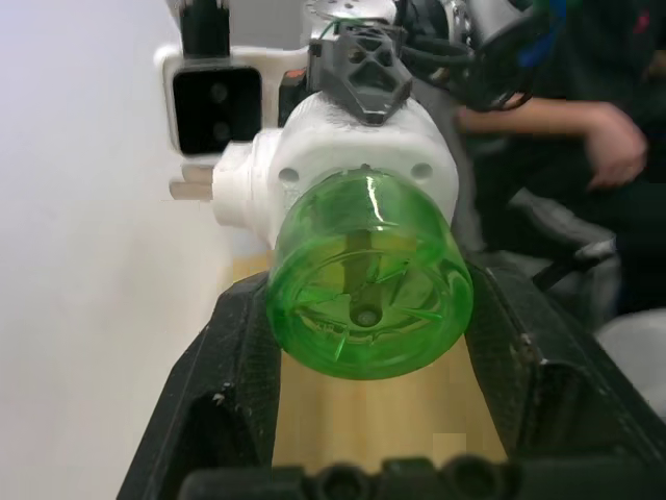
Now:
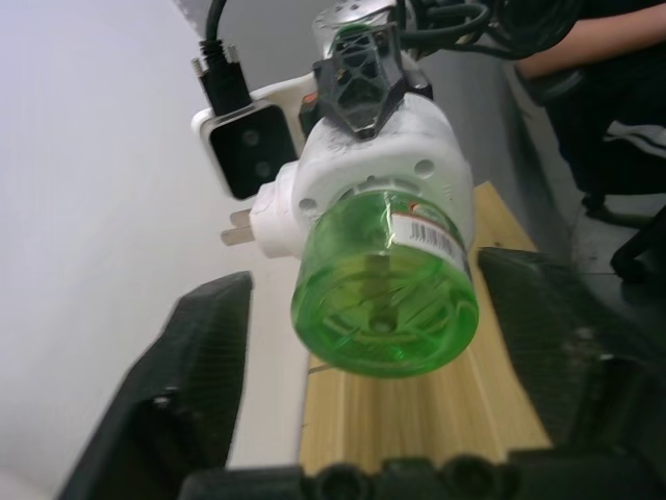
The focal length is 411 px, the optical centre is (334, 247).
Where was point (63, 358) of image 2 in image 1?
out of view
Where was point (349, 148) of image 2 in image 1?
moved
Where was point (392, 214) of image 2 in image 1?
moved
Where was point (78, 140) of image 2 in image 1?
out of view
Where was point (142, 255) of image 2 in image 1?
[41, 192]
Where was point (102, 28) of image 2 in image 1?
out of view
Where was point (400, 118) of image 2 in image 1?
moved
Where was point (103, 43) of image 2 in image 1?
out of view
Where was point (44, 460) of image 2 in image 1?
out of view
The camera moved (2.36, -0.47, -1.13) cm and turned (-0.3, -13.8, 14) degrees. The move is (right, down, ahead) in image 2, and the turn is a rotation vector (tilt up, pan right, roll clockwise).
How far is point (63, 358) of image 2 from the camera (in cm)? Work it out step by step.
Same point in image 1: out of view, so can't triangulate
Depth ≈ 25.5 cm
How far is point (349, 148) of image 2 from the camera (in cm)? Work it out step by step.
Same point in image 1: it moved, so can't triangulate
Depth ≈ 10.8 cm
